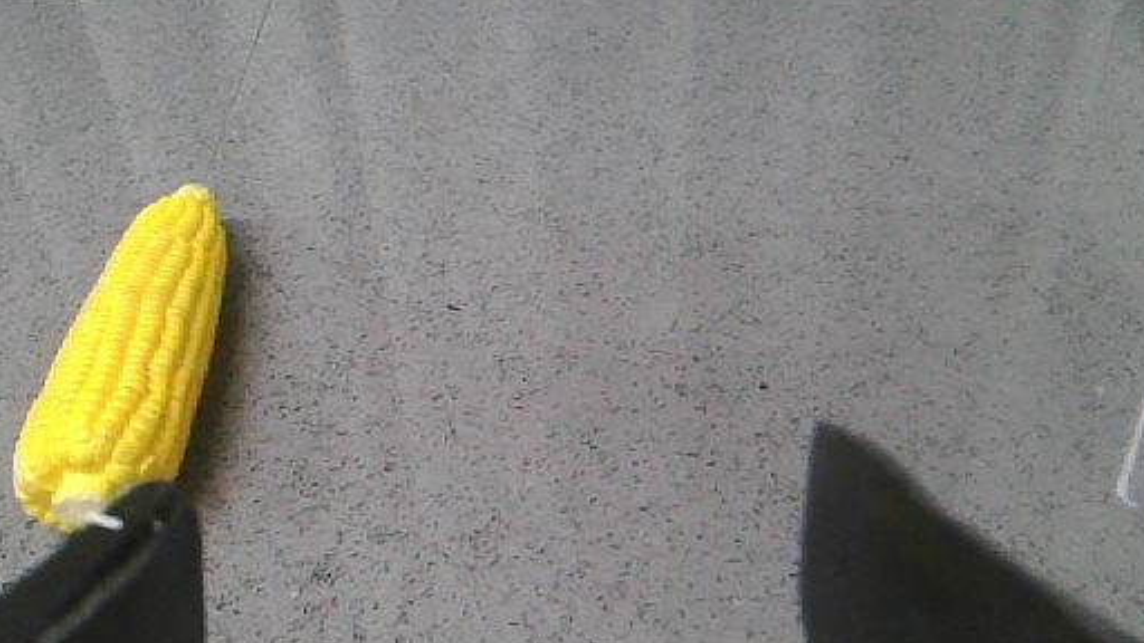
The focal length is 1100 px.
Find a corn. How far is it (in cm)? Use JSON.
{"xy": [108, 420], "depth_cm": 33.8}
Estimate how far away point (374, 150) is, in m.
0.552
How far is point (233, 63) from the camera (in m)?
0.642
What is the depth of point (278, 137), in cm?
56.8
